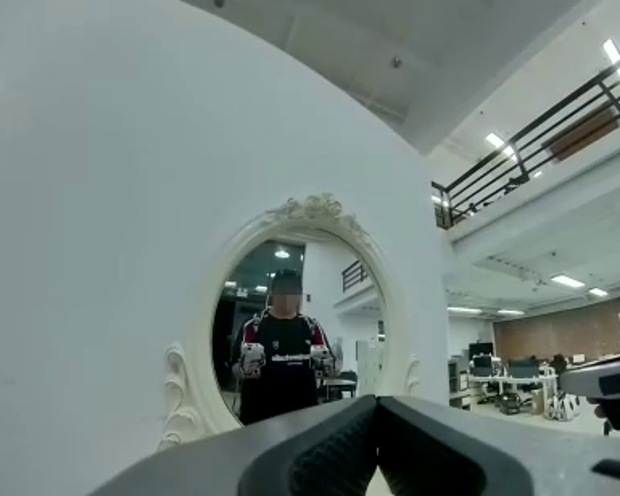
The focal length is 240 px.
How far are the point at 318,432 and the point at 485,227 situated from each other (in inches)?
129.17

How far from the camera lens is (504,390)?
12.274 ft

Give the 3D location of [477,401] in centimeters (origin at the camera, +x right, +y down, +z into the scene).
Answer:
(374.7, 357.2, 404.9)

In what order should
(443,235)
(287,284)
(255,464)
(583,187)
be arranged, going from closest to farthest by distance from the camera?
1. (255,464)
2. (287,284)
3. (583,187)
4. (443,235)

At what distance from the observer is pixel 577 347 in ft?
10.653

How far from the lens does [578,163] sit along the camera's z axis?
1.353 m

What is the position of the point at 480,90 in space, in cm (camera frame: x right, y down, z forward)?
(252.1, -263.7, 296.8)

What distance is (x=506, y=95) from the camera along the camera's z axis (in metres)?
3.090

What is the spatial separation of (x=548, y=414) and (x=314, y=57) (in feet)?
25.903

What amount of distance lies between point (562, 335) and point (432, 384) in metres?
6.604

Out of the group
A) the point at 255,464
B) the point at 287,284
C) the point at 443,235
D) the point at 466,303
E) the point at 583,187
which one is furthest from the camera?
the point at 466,303

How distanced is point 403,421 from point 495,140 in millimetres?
5929

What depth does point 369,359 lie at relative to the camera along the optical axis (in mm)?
608

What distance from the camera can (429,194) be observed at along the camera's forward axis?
933 millimetres

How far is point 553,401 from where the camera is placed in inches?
98.31

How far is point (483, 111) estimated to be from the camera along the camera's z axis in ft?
11.853

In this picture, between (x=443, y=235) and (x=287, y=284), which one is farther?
(x=443, y=235)

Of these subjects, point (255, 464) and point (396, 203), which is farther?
point (396, 203)

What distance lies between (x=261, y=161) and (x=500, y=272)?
401.6 centimetres

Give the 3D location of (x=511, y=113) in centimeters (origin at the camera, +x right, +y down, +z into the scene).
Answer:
(354.9, -270.9, 333.0)

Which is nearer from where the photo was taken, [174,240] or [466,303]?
[174,240]

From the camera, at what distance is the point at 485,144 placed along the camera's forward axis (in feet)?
13.742

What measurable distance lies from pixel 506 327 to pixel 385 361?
6.081 m
